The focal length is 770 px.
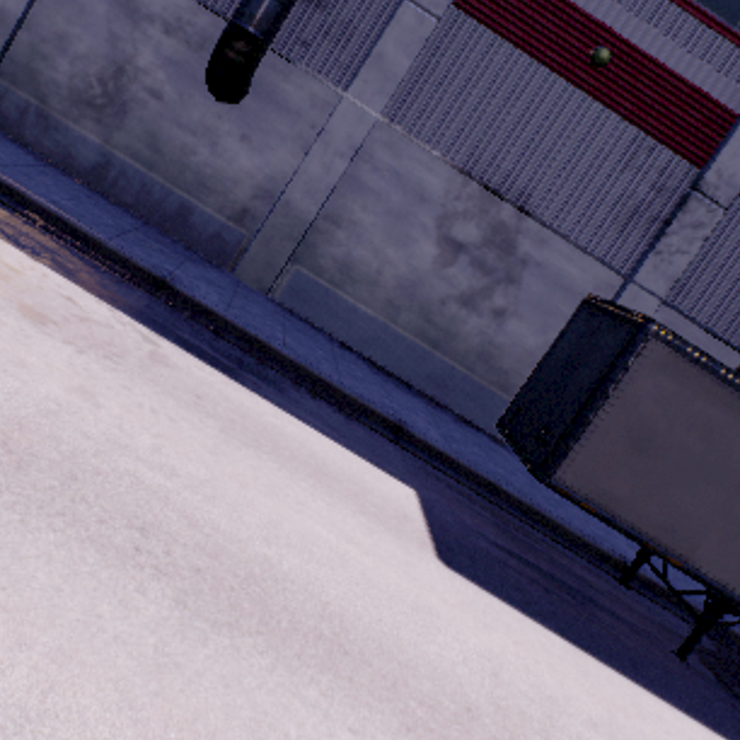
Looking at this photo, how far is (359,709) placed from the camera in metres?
6.12

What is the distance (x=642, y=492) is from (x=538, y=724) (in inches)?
201

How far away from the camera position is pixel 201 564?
6447 mm

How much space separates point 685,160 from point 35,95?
1516cm

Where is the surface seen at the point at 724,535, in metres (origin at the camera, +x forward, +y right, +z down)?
(12.32, 5.08, 2.31)

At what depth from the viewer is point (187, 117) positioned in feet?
55.6

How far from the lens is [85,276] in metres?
11.5

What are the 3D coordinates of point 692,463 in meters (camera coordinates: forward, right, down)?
(12.01, 4.59, 1.25)

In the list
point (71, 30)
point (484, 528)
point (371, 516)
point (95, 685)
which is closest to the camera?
point (95, 685)

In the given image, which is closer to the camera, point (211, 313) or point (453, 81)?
point (211, 313)

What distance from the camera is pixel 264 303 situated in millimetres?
17107

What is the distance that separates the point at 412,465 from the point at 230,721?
857cm

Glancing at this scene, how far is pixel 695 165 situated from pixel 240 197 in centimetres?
1063

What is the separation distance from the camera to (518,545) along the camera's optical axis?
43.0 feet

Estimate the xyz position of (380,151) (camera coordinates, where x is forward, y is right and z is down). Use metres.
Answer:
(17.62, 0.20, -5.15)

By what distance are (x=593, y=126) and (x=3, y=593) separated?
1676cm

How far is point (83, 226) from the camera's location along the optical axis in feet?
42.8

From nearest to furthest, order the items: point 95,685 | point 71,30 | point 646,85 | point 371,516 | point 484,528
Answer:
point 95,685 < point 371,516 < point 484,528 < point 71,30 < point 646,85

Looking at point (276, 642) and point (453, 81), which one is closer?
point (276, 642)

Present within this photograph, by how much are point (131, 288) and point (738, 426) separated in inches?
373

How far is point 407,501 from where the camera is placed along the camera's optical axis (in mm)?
11478

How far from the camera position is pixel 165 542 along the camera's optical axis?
6377 mm

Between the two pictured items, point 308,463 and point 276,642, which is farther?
point 308,463
